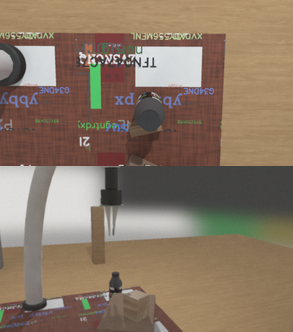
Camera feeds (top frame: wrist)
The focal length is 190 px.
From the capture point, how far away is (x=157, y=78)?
0.40m

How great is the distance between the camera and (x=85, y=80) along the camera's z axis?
0.40 m

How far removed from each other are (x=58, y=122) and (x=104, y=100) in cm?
11.3

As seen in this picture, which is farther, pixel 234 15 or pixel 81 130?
pixel 234 15

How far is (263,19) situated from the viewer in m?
1.09

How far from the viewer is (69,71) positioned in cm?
39.6

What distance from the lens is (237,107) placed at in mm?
1137

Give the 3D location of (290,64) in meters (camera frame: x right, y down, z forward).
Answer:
(0.863, -0.109, 1.112)

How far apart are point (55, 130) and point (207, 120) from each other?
13.13 inches

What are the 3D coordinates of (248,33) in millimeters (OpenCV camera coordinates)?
(602, -293, 1096)

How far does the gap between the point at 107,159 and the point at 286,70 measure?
1.19 meters

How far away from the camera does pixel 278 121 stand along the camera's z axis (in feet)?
3.75

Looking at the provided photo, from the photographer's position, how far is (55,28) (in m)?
1.10

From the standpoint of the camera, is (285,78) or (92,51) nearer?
(92,51)

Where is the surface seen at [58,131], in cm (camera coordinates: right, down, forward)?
(-19.3, 10.6, 40.8)

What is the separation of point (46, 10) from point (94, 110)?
967 millimetres

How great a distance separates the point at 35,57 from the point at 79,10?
80.5cm

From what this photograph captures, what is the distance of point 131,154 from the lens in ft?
1.35

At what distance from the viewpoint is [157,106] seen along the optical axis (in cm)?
29.6

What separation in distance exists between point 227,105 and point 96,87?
0.96 m
